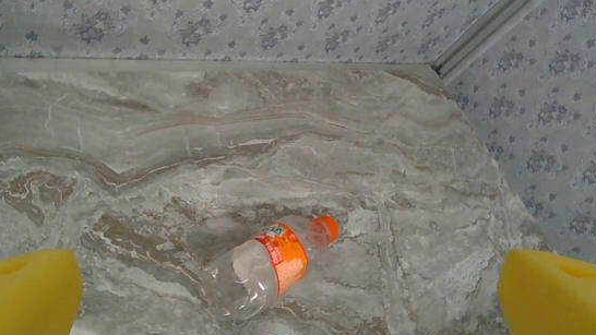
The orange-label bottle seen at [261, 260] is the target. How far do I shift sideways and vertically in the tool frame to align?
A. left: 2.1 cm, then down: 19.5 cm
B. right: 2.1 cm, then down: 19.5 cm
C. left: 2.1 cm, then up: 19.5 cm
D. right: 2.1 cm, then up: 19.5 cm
A
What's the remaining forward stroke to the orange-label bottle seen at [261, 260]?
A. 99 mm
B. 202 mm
B
